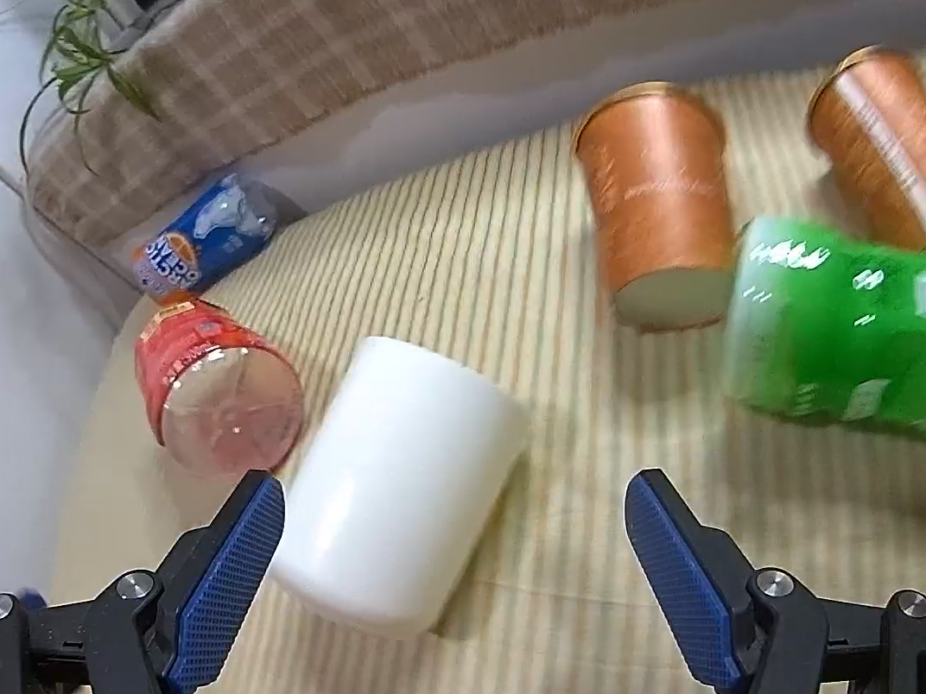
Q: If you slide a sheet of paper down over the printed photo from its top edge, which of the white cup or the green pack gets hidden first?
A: The green pack.
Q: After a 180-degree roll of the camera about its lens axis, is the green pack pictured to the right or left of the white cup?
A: Left.
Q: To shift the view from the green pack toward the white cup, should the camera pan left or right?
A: Left.
